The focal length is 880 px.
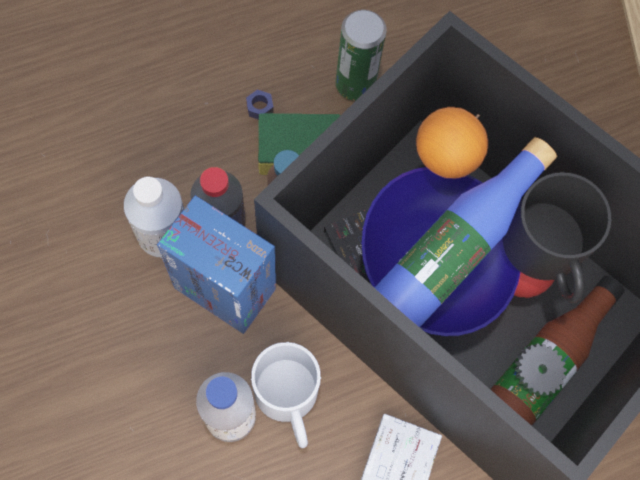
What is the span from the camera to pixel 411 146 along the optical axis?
1.123m

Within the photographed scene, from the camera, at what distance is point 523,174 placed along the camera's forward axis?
2.895 feet

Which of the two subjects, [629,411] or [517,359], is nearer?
[629,411]

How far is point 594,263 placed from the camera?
3.540 ft

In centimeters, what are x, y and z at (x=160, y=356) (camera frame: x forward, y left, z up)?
(102.2, 18.5, -13.5)

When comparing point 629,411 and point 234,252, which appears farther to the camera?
point 234,252

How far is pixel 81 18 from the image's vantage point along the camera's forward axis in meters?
1.170

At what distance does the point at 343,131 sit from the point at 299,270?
0.155m

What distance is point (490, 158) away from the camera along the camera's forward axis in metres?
1.078

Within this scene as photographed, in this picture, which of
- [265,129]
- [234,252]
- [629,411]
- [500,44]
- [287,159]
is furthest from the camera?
[500,44]

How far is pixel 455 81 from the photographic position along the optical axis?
100.7 cm

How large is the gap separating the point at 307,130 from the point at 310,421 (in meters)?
0.351

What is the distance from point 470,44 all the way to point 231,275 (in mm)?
351

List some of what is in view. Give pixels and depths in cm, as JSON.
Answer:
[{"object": "bottle", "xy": [226, 406], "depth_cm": 84.7}]

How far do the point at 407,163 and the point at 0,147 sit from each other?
51.2cm

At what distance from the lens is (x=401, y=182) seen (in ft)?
3.167

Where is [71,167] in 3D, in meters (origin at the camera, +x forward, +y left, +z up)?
(1.097, 0.310, 0.091)

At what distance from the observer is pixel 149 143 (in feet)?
3.651
